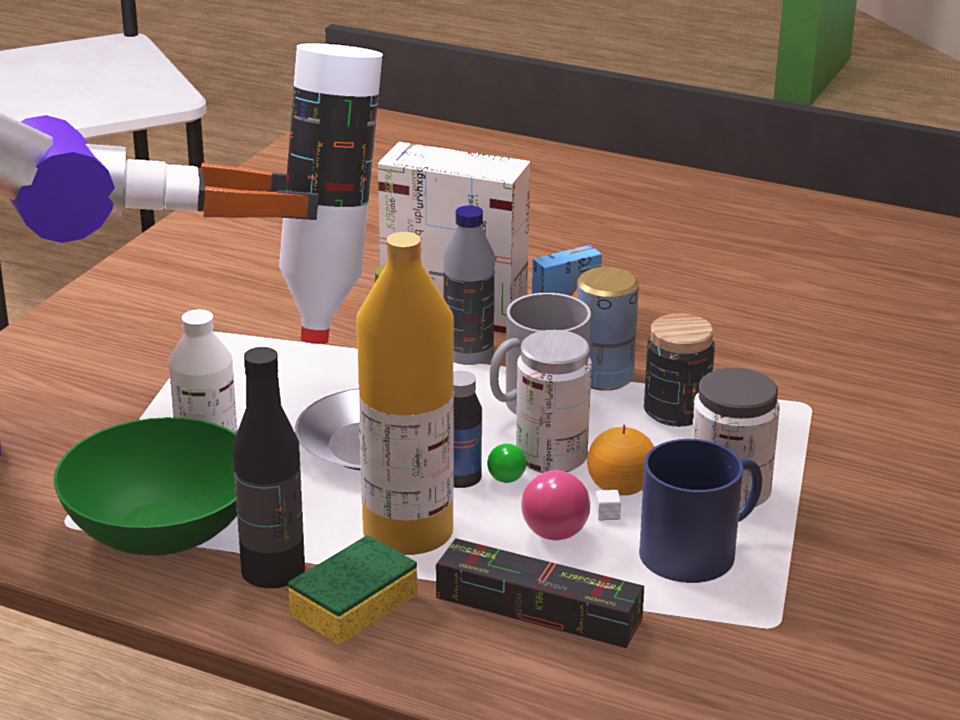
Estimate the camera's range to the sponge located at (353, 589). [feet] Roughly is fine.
5
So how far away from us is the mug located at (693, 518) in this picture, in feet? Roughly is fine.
6
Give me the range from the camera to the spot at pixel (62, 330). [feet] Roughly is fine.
7
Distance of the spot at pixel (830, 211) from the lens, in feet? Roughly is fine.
8
